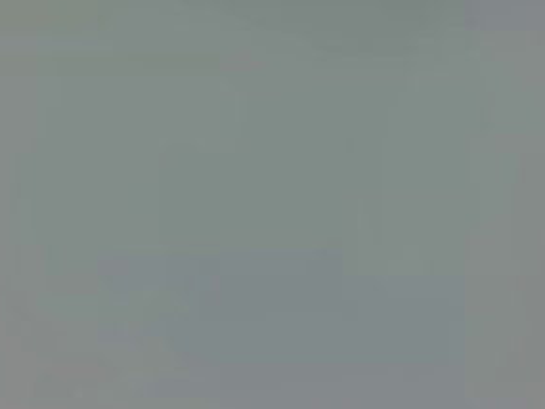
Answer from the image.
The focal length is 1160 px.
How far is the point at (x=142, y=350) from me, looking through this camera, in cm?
42.8
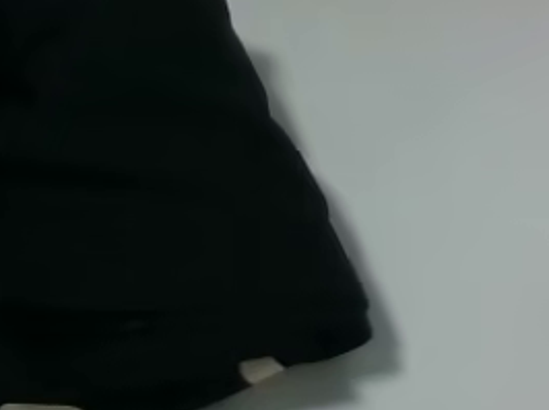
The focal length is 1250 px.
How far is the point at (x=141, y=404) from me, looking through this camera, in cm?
44.1
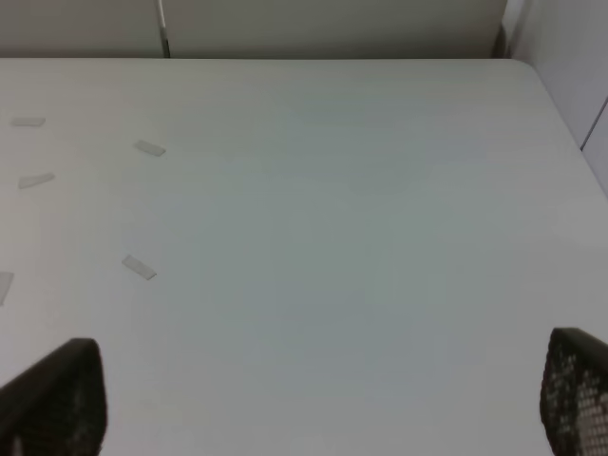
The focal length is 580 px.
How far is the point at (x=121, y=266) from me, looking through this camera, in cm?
46.7
